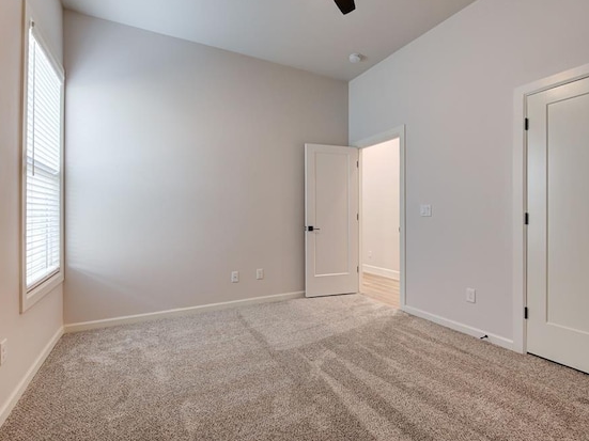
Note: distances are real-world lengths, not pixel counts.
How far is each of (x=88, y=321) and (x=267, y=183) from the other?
7.90 feet

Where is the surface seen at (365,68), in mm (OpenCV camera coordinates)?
(921, -1985, 4035)

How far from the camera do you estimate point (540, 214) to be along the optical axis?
237cm

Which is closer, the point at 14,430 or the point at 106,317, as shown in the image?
the point at 14,430

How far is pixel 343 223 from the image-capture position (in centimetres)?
427

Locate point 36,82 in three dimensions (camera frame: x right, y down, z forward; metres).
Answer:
(-1.90, -1.01, 2.24)

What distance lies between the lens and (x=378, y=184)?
5967 millimetres

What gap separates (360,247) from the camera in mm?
4385

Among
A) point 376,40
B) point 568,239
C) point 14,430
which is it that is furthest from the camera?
point 376,40

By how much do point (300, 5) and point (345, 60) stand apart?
1.16m

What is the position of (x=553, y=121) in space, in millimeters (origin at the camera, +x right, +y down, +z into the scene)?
(1919, -737, 2304)

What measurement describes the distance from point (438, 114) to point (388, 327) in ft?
7.19

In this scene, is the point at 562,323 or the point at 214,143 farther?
the point at 214,143

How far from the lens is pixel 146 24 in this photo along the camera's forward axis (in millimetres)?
3100

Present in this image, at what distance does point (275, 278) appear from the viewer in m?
3.93

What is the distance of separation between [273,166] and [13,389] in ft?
10.0

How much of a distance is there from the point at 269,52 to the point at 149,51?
1.33 m

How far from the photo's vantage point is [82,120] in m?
2.95

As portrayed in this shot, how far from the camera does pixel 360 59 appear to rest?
147 inches

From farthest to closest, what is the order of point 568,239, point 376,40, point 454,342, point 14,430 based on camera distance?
point 376,40 > point 454,342 > point 568,239 > point 14,430

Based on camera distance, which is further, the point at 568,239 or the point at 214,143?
the point at 214,143

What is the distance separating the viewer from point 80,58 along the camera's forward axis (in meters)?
2.94

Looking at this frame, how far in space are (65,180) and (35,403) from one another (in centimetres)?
194
